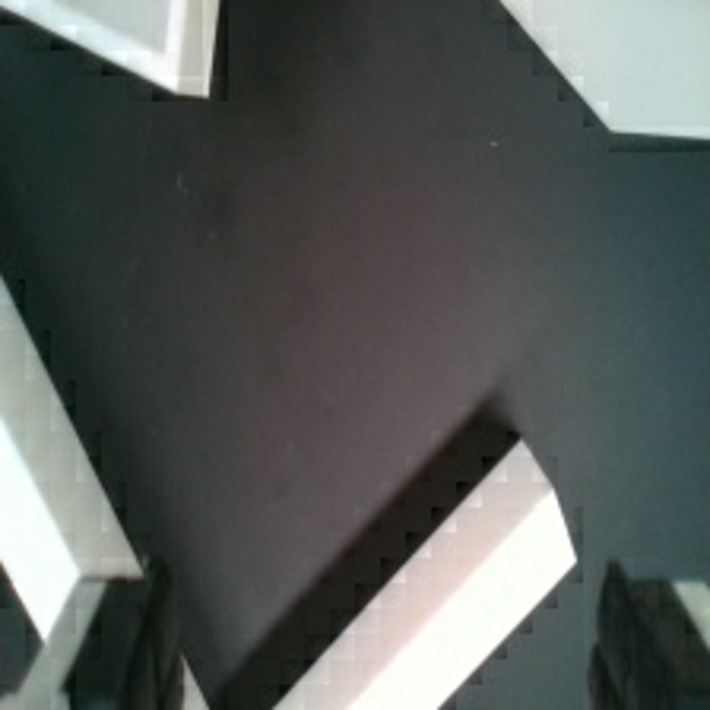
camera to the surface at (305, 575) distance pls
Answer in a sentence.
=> By my estimate, the surface at (305, 575) is 21.7 centimeters from the camera.
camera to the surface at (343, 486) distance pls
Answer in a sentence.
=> By my estimate, the surface at (343, 486) is 21.3 centimeters from the camera.
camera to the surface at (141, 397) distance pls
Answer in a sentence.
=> By my estimate, the surface at (141, 397) is 20.0 centimeters from the camera.
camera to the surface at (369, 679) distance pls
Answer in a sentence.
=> By my estimate, the surface at (369, 679) is 19.8 centimeters from the camera.
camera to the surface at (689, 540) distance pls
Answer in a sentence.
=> By my estimate, the surface at (689, 540) is 23.1 centimeters from the camera.
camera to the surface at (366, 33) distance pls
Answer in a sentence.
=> By my estimate, the surface at (366, 33) is 18.8 centimeters from the camera.
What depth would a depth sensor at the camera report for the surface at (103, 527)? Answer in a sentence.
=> The camera sees the surface at (103, 527) at a depth of 19.5 centimeters.
